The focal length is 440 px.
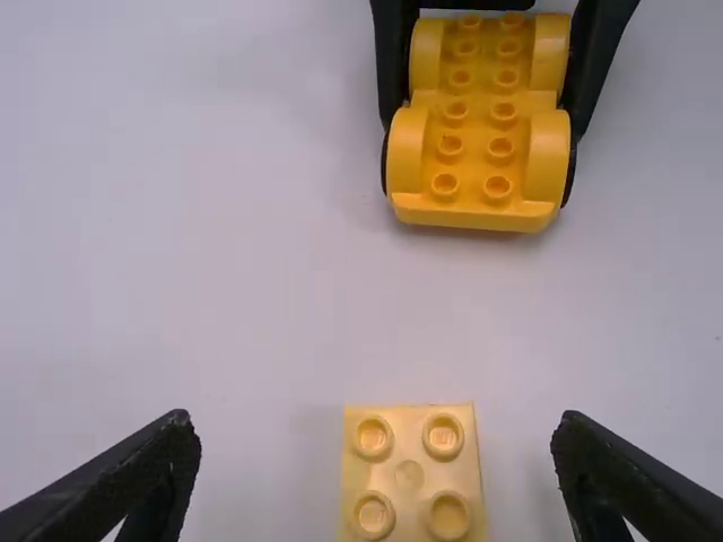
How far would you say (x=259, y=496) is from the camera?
119 millimetres

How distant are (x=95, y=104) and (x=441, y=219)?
0.203 m

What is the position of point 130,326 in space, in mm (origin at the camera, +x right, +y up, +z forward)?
(-84, -18, 154)

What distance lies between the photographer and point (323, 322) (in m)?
0.144

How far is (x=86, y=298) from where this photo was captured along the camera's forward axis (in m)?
0.163

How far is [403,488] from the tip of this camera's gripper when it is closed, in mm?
15

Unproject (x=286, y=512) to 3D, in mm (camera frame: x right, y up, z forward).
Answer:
(-23, -63, 116)

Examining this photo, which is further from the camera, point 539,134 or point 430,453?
point 539,134

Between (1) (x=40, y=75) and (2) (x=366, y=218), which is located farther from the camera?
(1) (x=40, y=75)

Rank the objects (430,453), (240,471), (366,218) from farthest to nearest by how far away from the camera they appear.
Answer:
(366,218)
(240,471)
(430,453)

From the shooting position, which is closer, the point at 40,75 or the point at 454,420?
the point at 454,420

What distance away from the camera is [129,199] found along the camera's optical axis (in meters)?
0.188

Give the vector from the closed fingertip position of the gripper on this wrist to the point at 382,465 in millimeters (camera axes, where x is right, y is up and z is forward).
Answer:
(2, -9, 6)

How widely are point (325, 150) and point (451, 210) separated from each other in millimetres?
75

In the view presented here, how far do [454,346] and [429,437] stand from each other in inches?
1.49

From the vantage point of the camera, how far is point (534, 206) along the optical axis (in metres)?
0.131

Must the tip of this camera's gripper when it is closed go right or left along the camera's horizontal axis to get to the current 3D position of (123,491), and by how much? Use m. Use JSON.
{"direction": "left", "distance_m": 0.039}

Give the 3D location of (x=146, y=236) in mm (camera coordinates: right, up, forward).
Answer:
(-90, 16, 175)

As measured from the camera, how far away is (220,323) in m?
0.149

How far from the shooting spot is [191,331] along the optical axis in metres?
0.149

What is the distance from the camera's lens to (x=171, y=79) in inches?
9.14

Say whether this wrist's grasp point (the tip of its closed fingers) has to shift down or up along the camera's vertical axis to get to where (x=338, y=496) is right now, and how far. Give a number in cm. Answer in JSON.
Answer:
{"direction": "down", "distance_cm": 2.4}

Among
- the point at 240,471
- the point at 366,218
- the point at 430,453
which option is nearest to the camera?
the point at 430,453

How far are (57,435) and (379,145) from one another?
0.153 m

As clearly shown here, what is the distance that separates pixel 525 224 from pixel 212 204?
121 millimetres

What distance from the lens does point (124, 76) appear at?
9.47 inches

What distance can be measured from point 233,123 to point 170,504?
0.169 meters
